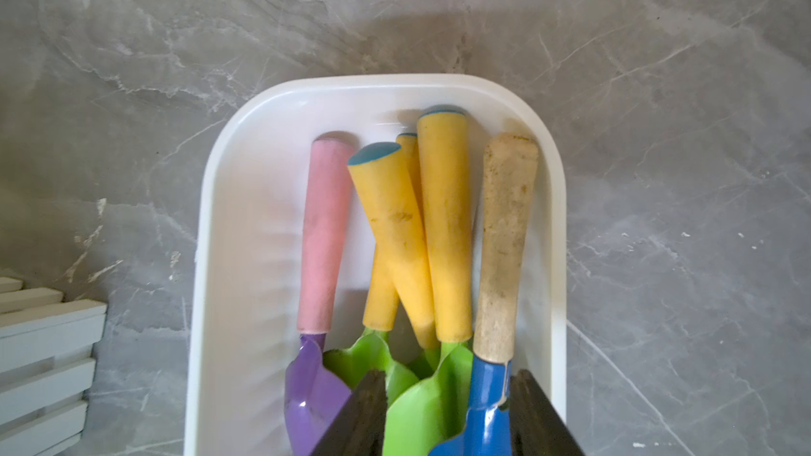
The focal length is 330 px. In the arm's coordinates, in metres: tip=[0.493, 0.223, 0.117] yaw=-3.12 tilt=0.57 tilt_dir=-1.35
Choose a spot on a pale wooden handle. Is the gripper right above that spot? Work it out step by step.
Pale wooden handle: at (510, 157)
Spot straight below the gripper: (457, 334)
Offset right in the image ≈ 0.024 m
Offset up in the image ≈ 0.071 m
Image right, in the arm's axes = (cos(yaw), sin(yaw)) = (cos(-3.12), sin(-3.12)) = (-1.000, -0.022)
Image up, in the arm's axes = (-sin(yaw), cos(yaw)) = (0.022, -1.000)
Move = offset right × image right + offset up × image up = 0.024 × (-1.000, -0.022) + 0.071 × (0.022, -1.000) = (-0.022, -0.072) m
Goal = tip + move = (0.493, 0.223) + (-0.022, -0.072) = (0.471, 0.151) m
Distance to move = √((-0.022)² + (-0.072)²) = 0.075 m
Lined up (within 0.02 m)? 0.075 ≥ 0.02, so no
